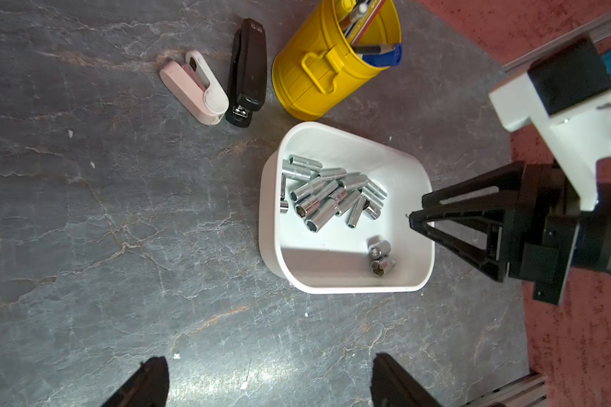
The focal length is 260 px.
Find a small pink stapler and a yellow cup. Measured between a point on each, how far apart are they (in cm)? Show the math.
Small pink stapler: pixel (191, 81), depth ≈ 25.3 cm
Yellow cup: pixel (318, 70), depth ≈ 26.5 cm
Difference across the image ≈ 12.9 cm
Depth difference = 26.5 − 25.3 = 1.2 cm
Distance = √(difference across the image² + depth difference²) = √(12.9² + 1.2²) = 13.0 cm
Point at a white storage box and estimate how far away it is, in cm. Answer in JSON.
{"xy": [323, 261], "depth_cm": 33.3}
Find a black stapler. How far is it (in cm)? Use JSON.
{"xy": [247, 71], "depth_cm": 26.0}
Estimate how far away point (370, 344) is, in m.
0.36
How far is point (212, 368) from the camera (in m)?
0.26
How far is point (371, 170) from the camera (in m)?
0.38
